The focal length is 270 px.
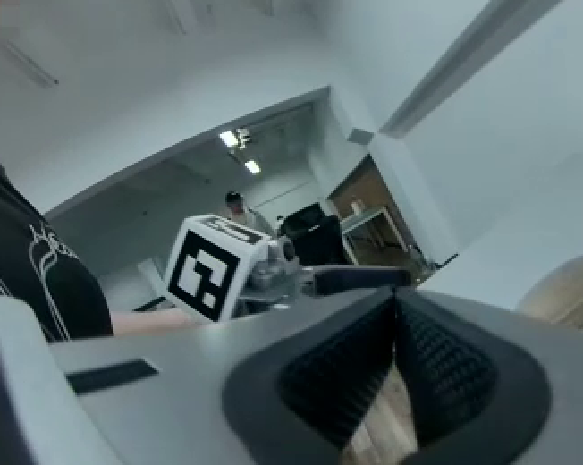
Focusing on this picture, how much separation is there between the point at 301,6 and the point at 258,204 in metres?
3.617

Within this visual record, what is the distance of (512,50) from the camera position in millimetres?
673

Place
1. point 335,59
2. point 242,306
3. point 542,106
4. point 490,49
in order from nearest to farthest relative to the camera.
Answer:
point 242,306
point 542,106
point 490,49
point 335,59

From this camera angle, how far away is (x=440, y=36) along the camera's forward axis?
88.4 cm

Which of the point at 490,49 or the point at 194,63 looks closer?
the point at 490,49

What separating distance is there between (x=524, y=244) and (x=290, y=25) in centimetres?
266.1

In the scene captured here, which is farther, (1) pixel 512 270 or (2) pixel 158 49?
(2) pixel 158 49

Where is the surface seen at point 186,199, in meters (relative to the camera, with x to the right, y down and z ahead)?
(-1.992, -0.556, 5.385)

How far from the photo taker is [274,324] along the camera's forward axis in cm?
9.3

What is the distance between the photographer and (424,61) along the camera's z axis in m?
1.090

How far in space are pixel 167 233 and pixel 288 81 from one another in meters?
4.235

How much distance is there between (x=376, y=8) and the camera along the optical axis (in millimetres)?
1209

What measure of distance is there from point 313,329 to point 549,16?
3.900ft

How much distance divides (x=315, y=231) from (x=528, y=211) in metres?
1.531

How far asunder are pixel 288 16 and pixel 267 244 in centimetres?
278.3

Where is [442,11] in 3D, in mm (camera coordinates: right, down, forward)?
(598, -956, 783)

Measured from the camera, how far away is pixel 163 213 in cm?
543.3

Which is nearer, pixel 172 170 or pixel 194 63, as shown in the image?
pixel 194 63

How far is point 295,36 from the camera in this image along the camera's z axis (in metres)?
2.154

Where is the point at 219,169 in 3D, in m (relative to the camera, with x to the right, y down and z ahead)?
(-1.391, -1.131, 5.246)

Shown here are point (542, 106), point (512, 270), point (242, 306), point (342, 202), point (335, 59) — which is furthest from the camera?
point (342, 202)

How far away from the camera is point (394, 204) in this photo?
3208 millimetres

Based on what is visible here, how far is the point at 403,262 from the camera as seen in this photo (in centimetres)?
335.8
